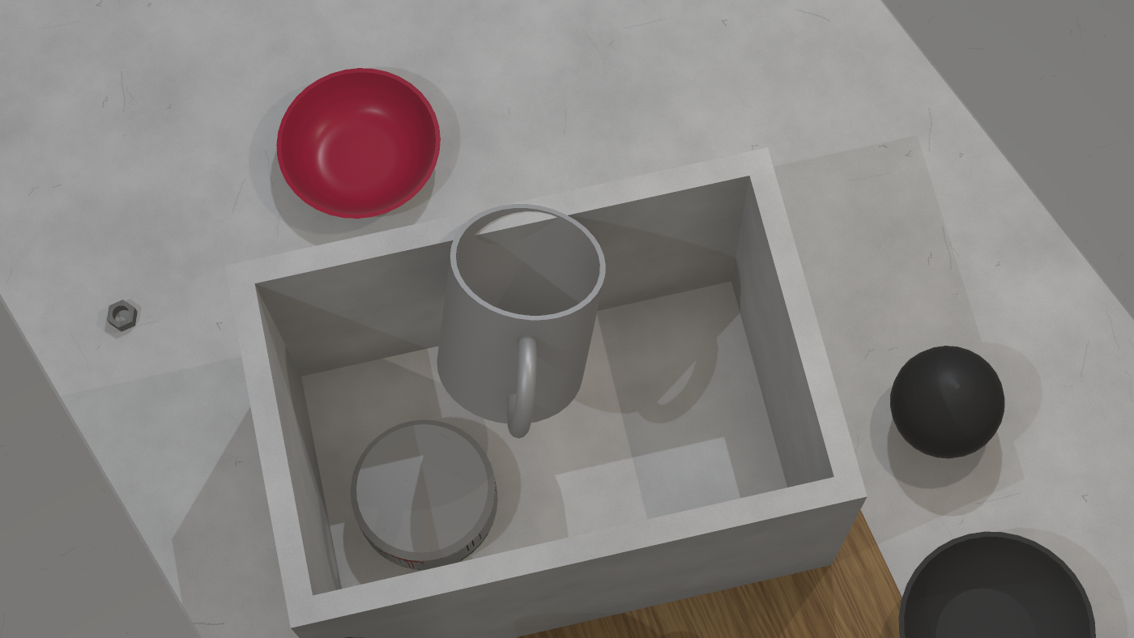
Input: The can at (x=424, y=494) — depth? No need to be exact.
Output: 1.1 m.
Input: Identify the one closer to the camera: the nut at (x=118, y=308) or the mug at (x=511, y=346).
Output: The mug.
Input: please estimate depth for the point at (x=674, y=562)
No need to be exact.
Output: 1.0 m.
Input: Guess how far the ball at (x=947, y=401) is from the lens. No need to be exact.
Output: 1.1 m.
